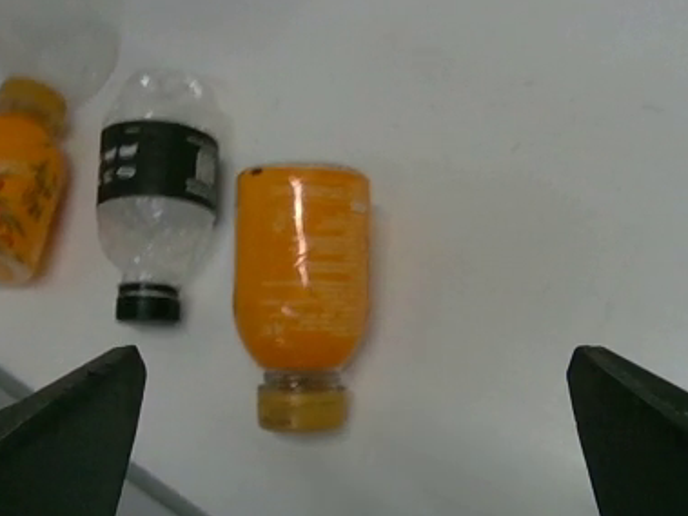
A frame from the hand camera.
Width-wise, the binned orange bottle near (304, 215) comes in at 59 millimeters.
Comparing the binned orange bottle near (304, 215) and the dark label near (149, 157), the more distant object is the dark label.
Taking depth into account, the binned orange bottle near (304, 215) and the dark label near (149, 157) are 105 millimeters apart.
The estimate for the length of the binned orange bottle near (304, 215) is 115 millimeters.
